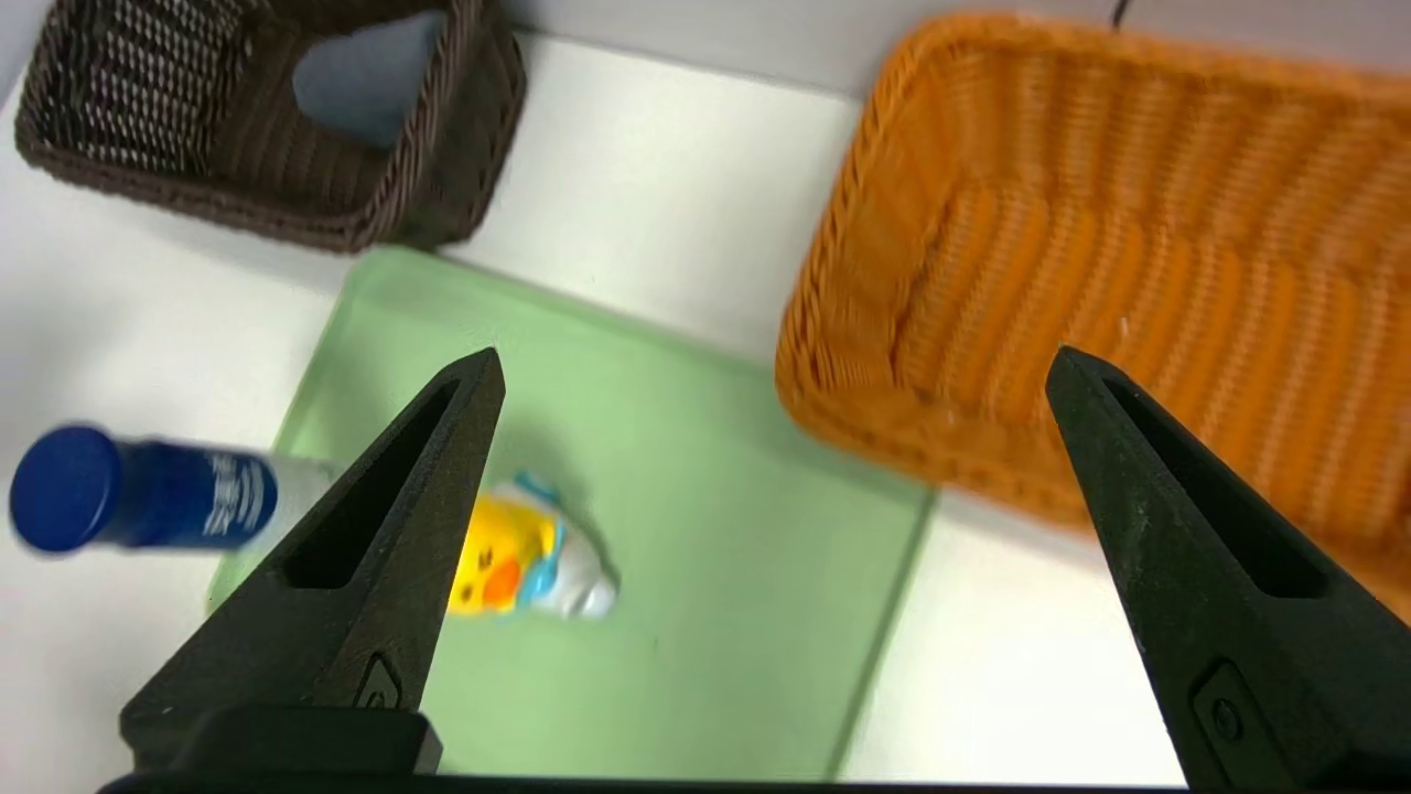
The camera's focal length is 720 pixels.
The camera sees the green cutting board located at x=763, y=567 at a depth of three hundred sixty-eight millimetres.
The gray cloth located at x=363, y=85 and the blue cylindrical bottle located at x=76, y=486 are two hundred fifty-six millimetres apart.
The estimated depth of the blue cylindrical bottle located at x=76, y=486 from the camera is two hundred fifty-nine millimetres.
